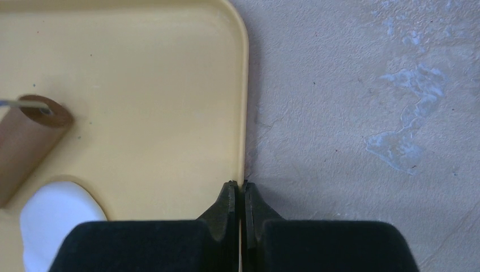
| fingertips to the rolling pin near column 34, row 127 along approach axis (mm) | 25 |
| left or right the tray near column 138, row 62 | left |
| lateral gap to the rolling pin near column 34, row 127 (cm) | 13 left |
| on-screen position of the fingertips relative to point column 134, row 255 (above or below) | above |
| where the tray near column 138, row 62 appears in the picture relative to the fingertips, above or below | above |
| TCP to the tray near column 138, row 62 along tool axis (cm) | 6 |
